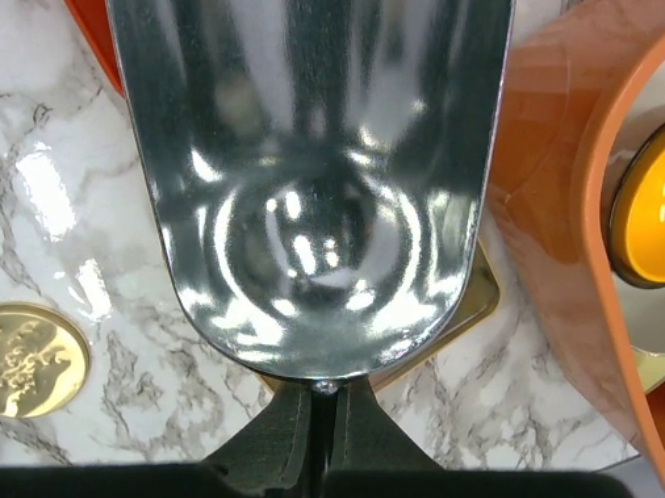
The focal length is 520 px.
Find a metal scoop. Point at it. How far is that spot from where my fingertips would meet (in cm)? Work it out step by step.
Where the fingertips would meet: pixel (332, 373), depth ≈ 14.9 cm
Metal scoop: pixel (312, 159), depth ≈ 9.7 cm
Ahead = object depth - fingertip depth = 9.7 - 14.9 = -5.2 cm
Right of the fingertips ≈ -0.2 cm
Down from the fingertips ≈ -4.7 cm
Distance = √(ahead² + right² + down²) = √((-5.2)² + (-0.2)² + (-4.7)²) = 7.0 cm
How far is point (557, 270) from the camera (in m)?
0.315
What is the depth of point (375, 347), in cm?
11.0
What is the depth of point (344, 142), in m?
0.097
